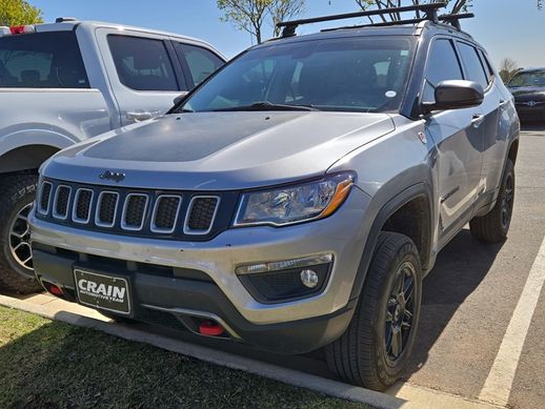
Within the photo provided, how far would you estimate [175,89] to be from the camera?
5.36 meters

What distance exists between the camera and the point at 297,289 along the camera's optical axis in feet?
7.17

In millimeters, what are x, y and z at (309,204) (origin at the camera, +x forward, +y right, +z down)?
(2177, 147, 0)

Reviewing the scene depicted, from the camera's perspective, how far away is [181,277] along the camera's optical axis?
2.22 metres

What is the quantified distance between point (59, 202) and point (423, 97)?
82.1 inches

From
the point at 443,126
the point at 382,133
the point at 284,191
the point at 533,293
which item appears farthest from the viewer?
the point at 533,293

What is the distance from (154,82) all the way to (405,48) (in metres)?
2.63

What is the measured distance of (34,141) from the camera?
157 inches

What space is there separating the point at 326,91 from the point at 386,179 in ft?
3.26

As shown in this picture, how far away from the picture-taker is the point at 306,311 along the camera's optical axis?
2.18m

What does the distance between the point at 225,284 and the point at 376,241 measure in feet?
2.31

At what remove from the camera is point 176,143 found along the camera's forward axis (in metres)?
2.65

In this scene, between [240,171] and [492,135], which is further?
[492,135]

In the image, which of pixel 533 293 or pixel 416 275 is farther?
pixel 533 293

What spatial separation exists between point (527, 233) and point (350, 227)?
4047 mm

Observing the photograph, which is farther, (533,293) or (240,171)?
(533,293)

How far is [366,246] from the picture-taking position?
2326 millimetres

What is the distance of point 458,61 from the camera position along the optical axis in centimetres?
411

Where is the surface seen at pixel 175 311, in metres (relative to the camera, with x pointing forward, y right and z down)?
(2.25, -0.40, 0.44)

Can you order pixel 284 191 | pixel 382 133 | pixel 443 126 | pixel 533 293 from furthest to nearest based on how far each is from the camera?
1. pixel 533 293
2. pixel 443 126
3. pixel 382 133
4. pixel 284 191

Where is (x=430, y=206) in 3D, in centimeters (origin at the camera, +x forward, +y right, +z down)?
(300, 86, 1)

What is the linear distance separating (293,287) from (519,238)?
403 cm

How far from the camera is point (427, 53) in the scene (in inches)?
133
